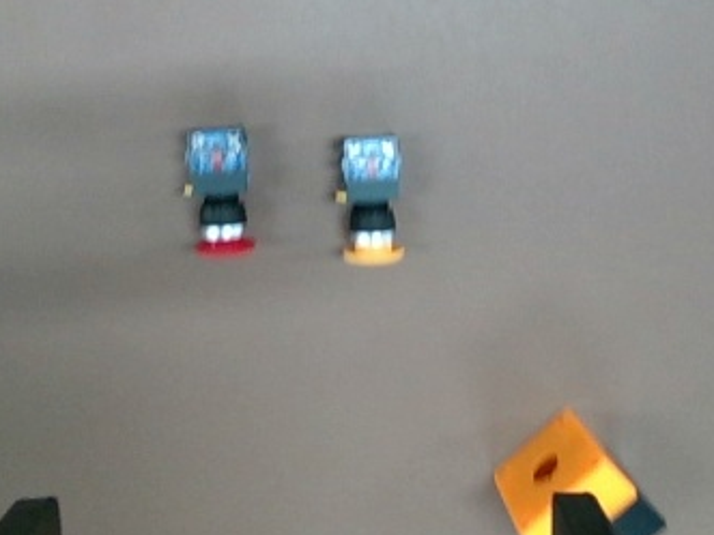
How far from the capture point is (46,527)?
5.80 inches

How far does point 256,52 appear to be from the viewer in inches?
19.75

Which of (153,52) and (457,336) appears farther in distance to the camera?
(457,336)

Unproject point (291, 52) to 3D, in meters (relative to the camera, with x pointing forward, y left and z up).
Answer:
(0.504, 0.040, 0.132)

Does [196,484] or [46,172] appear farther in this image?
[196,484]

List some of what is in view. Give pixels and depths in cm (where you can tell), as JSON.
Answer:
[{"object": "orange block", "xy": [562, 480]}, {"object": "red-capped button", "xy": [222, 194], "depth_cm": 50.1}]

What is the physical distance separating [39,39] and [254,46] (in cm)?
12.9

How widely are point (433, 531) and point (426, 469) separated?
0.161 ft

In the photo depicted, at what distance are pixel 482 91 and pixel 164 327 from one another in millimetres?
255

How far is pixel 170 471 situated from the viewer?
1.881 ft

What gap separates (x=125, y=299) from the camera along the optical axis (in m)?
0.538

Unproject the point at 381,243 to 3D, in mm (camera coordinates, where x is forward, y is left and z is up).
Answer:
(512, -15, 15)

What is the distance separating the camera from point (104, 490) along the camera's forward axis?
1.882 feet

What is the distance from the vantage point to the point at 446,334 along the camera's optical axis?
56.1cm

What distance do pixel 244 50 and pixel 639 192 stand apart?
27.1cm

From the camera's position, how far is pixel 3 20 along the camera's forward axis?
48.6cm

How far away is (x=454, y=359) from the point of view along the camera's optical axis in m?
0.566

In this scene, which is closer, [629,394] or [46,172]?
[46,172]
